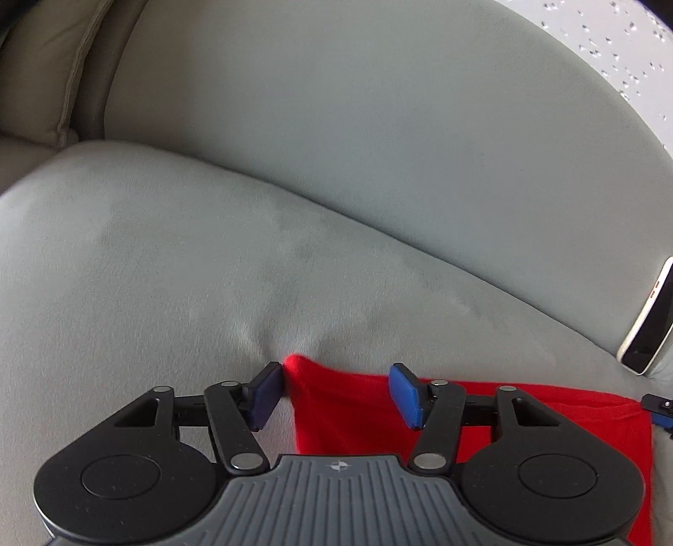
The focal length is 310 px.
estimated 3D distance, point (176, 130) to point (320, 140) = 17 cm
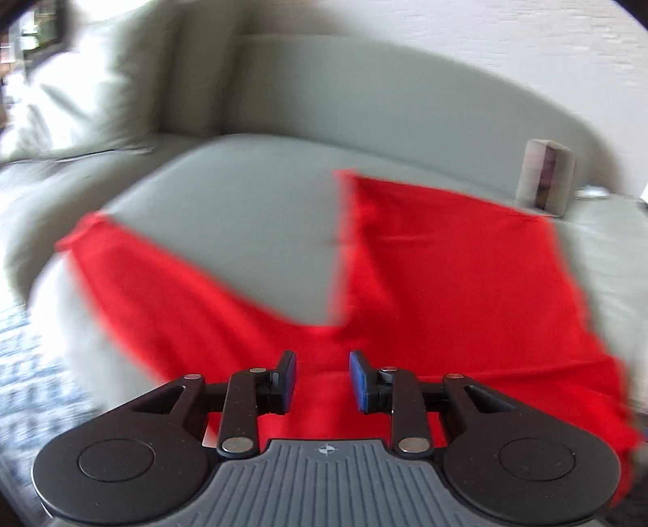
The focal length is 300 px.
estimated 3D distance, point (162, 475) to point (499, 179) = 70 cm
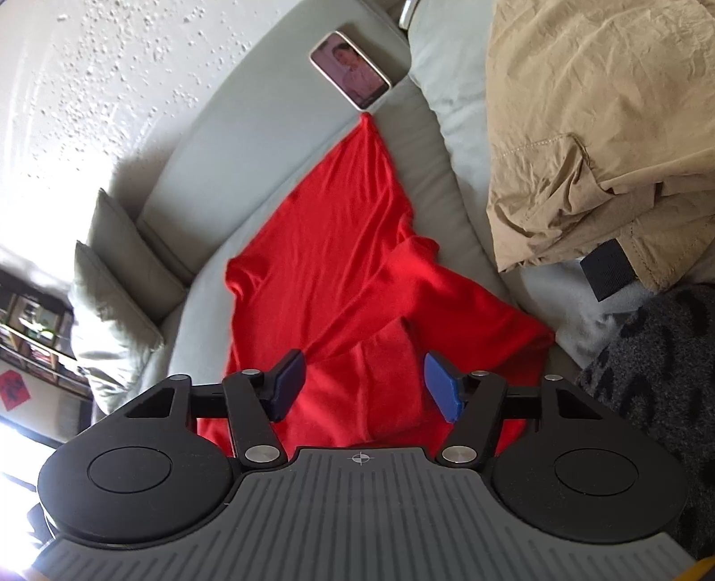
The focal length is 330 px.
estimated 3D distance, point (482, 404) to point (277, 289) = 44 cm
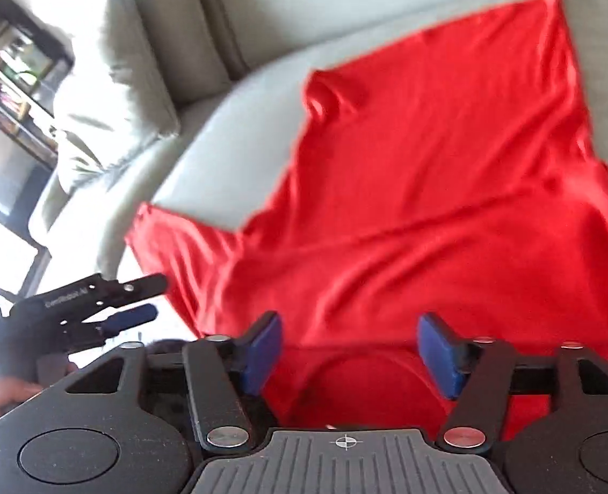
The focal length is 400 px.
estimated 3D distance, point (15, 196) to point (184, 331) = 300 cm
